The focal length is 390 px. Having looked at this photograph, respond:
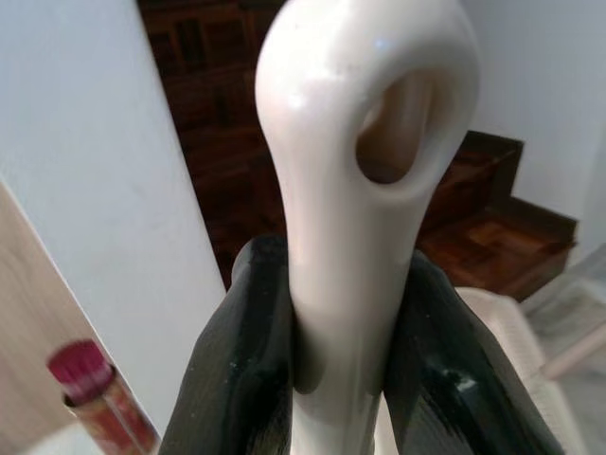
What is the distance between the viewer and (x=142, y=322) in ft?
1.435

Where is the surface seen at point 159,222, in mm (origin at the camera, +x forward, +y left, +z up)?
(398, 150, 2)

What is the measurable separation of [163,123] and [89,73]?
69 millimetres

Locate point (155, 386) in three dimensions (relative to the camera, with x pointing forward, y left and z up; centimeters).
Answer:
(48.4, 18.7, -20.3)

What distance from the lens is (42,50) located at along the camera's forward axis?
0.969 feet

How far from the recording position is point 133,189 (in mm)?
371

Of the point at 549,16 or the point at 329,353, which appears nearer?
the point at 329,353

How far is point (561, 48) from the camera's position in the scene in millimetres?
854

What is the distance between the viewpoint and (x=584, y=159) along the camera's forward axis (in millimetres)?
890

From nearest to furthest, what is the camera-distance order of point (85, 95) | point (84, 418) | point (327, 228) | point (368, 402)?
point (327, 228) < point (368, 402) < point (85, 95) < point (84, 418)

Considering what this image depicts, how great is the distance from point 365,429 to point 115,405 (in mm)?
855

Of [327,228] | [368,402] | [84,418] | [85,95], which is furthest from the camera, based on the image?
[84,418]

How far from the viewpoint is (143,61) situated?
0.331m

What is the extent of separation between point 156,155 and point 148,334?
212 mm

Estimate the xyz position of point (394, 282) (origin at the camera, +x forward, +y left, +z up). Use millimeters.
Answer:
(64, -15, -10)

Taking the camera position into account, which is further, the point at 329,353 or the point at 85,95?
the point at 85,95

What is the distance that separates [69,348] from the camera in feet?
2.484

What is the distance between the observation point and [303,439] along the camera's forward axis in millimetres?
88

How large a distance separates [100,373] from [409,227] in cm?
86.7

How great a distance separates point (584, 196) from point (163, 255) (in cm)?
97.5

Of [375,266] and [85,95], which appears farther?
[85,95]

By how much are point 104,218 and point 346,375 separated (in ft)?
1.178

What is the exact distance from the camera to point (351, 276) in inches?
2.39
